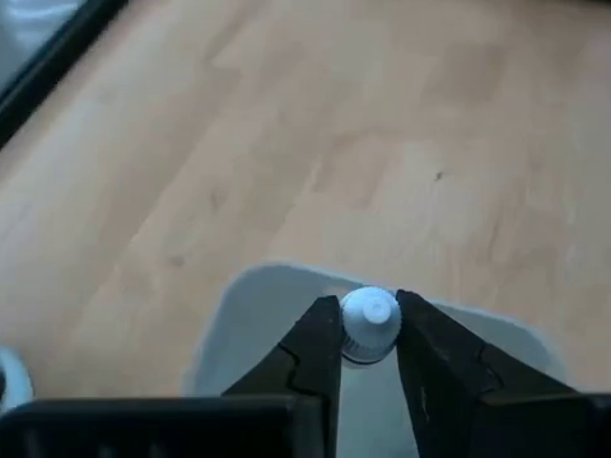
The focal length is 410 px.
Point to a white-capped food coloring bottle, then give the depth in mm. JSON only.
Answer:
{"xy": [368, 322], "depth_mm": 91}

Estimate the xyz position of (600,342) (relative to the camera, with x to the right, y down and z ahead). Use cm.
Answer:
(15.7, 6.1, 21.0)

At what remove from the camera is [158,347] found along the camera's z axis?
257 mm

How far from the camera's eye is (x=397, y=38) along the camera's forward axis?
0.323 m

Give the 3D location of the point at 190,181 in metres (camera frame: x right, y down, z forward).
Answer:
(-0.083, -0.035, 0.304)

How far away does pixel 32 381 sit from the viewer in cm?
26.2

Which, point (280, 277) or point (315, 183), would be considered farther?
point (315, 183)

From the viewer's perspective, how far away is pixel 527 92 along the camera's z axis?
0.281 metres

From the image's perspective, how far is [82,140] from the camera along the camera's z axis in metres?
0.340

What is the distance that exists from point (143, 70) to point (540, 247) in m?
0.339

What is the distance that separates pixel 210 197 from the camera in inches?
11.59

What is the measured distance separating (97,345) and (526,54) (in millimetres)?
358

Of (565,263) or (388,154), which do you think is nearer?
(565,263)

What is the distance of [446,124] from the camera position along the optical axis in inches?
11.13

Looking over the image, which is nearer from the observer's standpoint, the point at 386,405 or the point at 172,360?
the point at 386,405

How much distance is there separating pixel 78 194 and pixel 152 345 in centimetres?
13.9

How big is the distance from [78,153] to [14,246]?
0.084 metres

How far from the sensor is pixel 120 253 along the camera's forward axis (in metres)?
0.290
